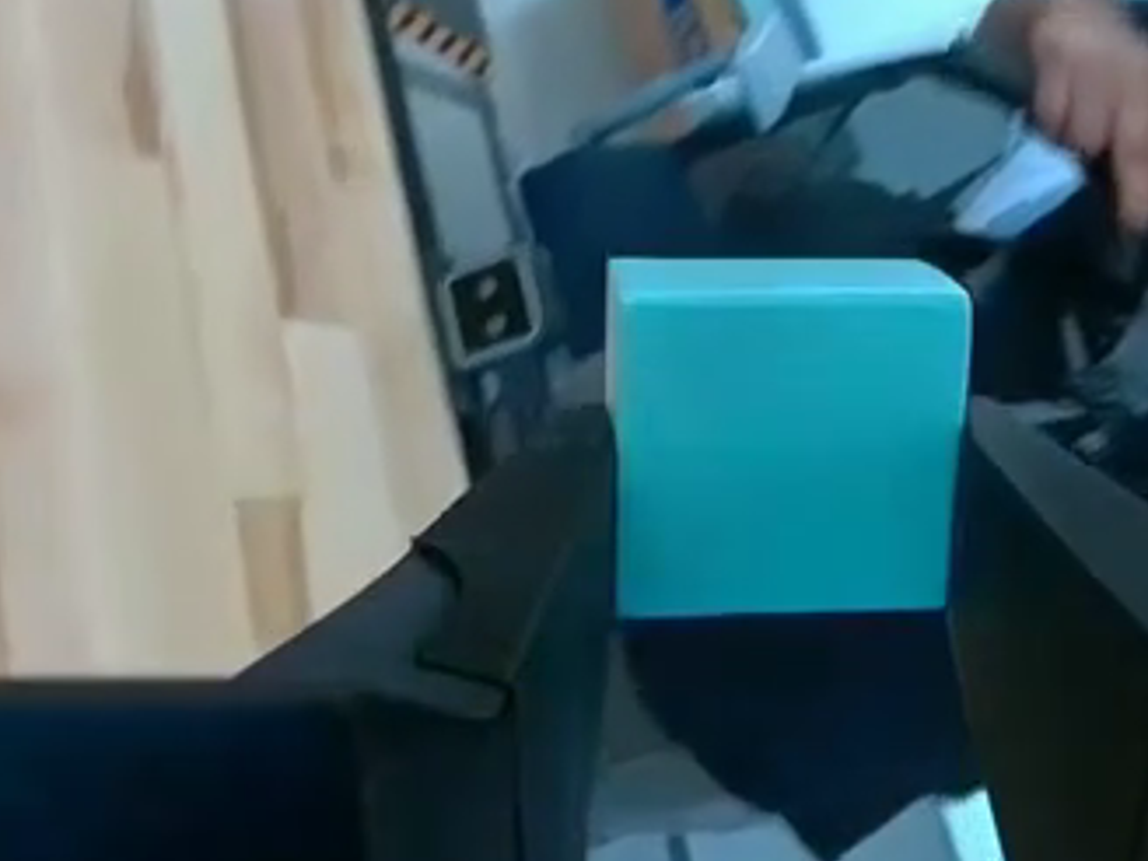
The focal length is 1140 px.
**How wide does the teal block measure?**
~2.9 cm

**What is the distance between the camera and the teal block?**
~9.5 cm

